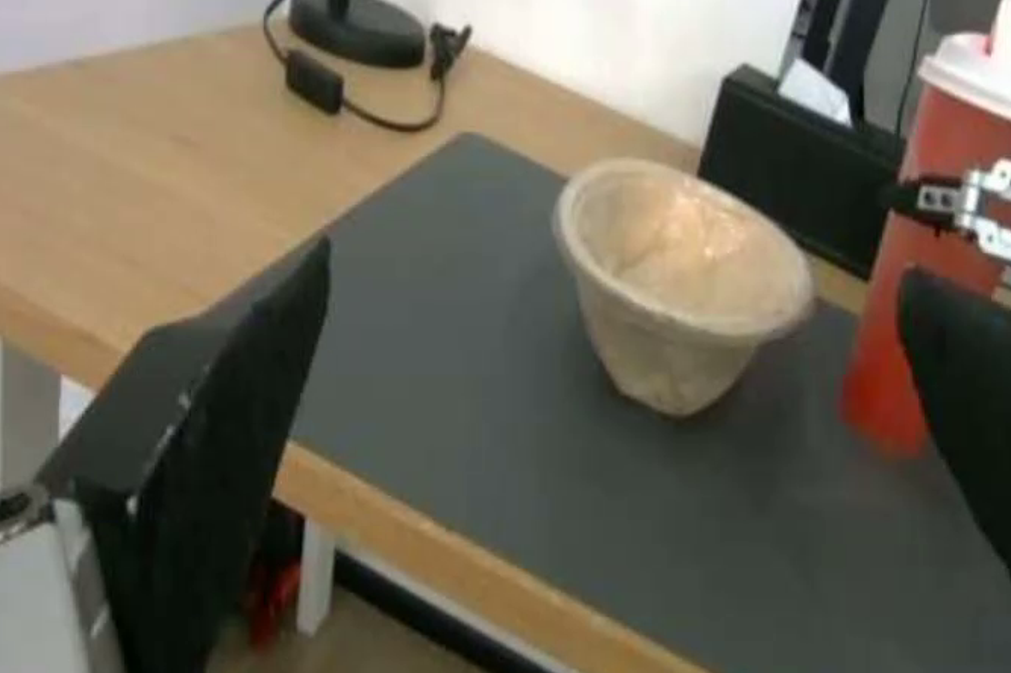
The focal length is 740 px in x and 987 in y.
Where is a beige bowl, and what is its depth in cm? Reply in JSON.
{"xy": [688, 279], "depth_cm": 49.9}
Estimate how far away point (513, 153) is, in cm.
67.7
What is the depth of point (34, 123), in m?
0.477
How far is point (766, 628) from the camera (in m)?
0.330
